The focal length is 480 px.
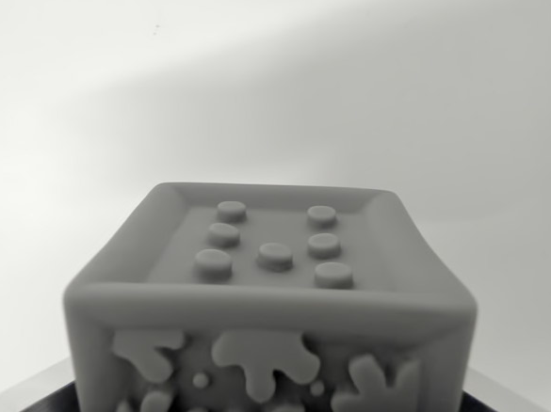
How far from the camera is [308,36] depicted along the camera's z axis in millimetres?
167

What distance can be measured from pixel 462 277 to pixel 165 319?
0.156m

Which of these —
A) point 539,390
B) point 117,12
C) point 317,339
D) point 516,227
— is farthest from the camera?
point 539,390

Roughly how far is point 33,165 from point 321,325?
0.151m

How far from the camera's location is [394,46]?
0.168 metres

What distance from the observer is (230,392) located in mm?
75

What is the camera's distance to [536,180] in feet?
0.597

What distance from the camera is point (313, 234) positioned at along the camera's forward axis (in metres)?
0.091

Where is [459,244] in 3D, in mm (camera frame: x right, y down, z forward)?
(73, 15, 189)

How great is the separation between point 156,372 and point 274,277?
23 millimetres

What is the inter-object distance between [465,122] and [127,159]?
126 mm

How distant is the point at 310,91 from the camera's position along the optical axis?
0.172 meters

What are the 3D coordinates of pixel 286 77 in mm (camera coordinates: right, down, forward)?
(4, -46, 171)

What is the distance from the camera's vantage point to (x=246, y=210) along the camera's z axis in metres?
0.100

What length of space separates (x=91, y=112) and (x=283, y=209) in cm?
10.6

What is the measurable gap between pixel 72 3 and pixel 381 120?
11.6 centimetres

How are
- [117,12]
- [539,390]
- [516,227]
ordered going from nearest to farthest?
[117,12] < [516,227] < [539,390]

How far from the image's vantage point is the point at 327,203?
103 mm

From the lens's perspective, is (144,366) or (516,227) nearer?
(144,366)

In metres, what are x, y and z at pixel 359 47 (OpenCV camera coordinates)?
(0.029, -0.056, 0.168)

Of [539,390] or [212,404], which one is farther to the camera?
[539,390]

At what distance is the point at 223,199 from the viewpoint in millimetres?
102
